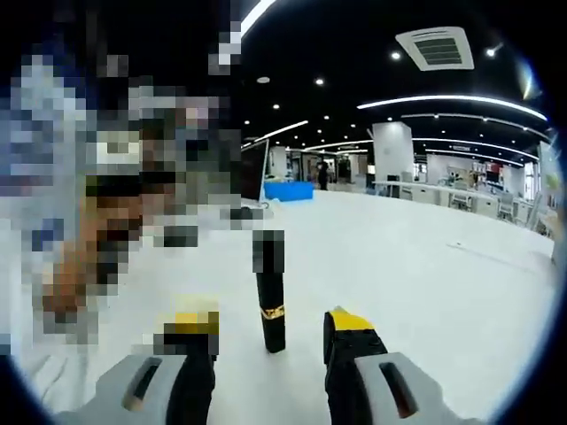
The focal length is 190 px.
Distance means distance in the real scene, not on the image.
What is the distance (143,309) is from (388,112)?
19.212 ft

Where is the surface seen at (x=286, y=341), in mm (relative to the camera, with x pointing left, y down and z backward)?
(-11, 105, -141)

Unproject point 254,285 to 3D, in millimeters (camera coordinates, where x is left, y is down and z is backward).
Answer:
(26, 82, -234)

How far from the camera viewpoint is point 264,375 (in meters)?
0.106

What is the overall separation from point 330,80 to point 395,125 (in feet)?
9.712

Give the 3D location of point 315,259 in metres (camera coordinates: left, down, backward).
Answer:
(-0.067, 0.060, -0.292)

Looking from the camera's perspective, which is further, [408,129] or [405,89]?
[408,129]

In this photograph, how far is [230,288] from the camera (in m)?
0.229

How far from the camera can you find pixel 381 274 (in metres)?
0.227

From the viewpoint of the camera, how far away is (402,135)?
4155 mm

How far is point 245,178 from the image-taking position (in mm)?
739

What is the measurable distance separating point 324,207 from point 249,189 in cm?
29.8

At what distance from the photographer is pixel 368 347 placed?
0.195ft

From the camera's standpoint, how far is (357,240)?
355 millimetres

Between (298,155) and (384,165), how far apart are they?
271.5cm

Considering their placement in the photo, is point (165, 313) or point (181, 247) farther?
point (181, 247)

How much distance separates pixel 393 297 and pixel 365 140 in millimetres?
6297

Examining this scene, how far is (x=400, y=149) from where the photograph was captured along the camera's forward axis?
4307 millimetres

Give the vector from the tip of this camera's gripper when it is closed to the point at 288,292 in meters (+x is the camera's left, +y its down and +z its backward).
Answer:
(-0.006, 0.029, -0.087)

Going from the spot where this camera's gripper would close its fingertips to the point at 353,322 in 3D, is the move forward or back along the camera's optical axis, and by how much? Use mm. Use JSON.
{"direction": "back", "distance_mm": 45}

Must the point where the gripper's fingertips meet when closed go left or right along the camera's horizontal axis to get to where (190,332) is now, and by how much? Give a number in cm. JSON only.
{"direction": "left", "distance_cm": 5.1}

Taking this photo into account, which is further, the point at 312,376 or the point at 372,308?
the point at 372,308

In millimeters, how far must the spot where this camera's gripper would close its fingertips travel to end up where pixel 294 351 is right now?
53

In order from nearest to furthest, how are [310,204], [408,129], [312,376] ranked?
1. [312,376]
2. [310,204]
3. [408,129]

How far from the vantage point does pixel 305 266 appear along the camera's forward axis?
0.903 feet

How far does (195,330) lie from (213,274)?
20.1cm

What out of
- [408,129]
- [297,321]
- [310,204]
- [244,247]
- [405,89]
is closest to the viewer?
[297,321]
